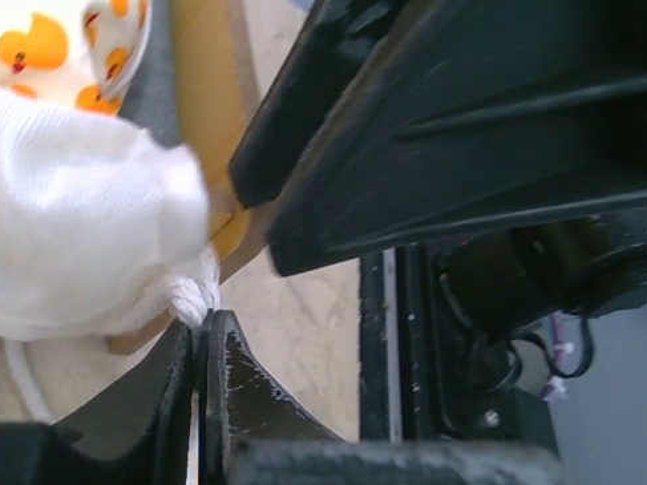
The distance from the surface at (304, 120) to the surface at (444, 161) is 0.04 m.
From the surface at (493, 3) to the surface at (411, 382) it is 0.27 m.
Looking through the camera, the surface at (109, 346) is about 0.23 m away.
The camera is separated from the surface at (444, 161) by 0.12 m.
